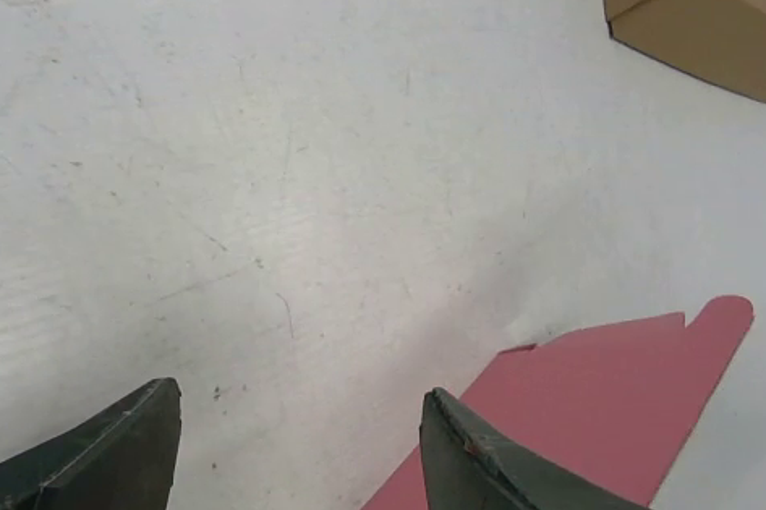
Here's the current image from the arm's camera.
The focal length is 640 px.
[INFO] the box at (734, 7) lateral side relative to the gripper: right
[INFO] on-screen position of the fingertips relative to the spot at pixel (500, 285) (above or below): below
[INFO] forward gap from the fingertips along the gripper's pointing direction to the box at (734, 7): 34.7 cm
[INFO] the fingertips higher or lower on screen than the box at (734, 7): lower
